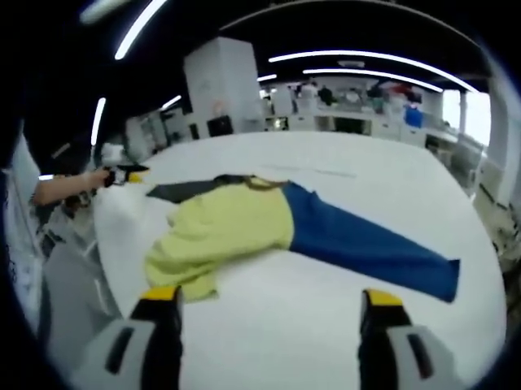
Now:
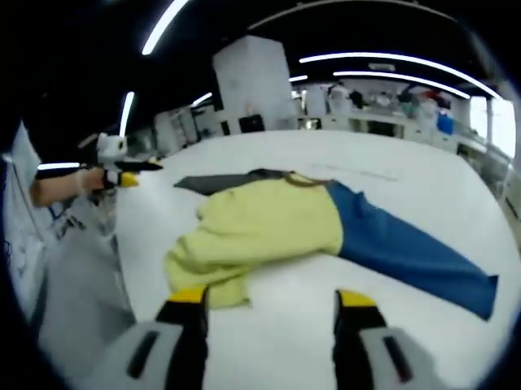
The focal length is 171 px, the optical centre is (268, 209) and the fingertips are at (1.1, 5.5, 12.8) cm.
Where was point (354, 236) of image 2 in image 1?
[305, 232]
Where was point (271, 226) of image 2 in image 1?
[233, 227]
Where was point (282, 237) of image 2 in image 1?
[241, 237]
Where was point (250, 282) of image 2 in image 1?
[216, 277]
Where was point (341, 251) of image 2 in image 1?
[292, 246]
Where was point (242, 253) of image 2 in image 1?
[209, 252]
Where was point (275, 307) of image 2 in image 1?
[239, 298]
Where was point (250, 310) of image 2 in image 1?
[217, 301]
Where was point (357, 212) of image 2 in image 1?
[310, 210]
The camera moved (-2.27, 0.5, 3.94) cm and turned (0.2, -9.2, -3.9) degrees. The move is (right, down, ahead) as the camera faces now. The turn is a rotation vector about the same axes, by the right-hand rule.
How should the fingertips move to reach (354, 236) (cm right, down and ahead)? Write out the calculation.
Match in image 1: (305, 232)
Lens distortion: too large to triangulate
Depth by eye ~ 23.1 cm
Right of the camera ~ 13.0 cm
Down from the camera ~ 4.1 cm
Offset = (right, down, depth) - fingertips = (13.0, 4.1, 23.1) - (1.1, 5.5, 12.8) = (11.9, -1.4, 10.3) cm
Would closing now pinch that exact spot? no
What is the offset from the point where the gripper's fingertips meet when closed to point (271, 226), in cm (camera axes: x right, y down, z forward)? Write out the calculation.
Match in image 1: (233, 227)
Lens distortion: too large to triangulate
Depth by eye ~ 28.5 cm
Right of the camera = (x - centre x) * depth / focal length = (271 - 268) * 28.5 / 171 = 0.5 cm
Down from the camera = (y - centre y) * depth / focal length = (226 - 209) * 28.5 / 171 = 2.8 cm
Offset = (right, down, depth) - fingertips = (0.5, 2.8, 28.5) - (1.1, 5.5, 12.8) = (-0.6, -2.7, 15.7) cm
Would closing now pinch that exact spot? no
